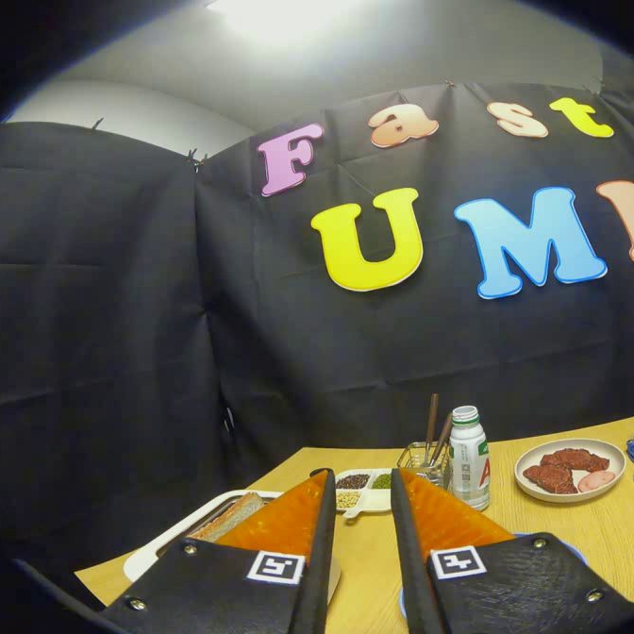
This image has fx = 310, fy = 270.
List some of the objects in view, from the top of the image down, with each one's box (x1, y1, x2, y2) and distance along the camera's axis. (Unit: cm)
- colorful foam letter: [258, 124, 324, 197], 88.4 cm
- colorful foam letter: [454, 187, 607, 299], 61.4 cm
- colorful foam letter: [311, 188, 423, 292], 84.1 cm
- white green bottle: [449, 406, 491, 511], 39.5 cm
- clear glass cup: [396, 442, 449, 489], 51.9 cm
- brown meat piece: [542, 448, 609, 472], 44.0 cm
- brown meat piece: [524, 464, 577, 494], 39.7 cm
- small white tray: [336, 468, 392, 520], 49.0 cm

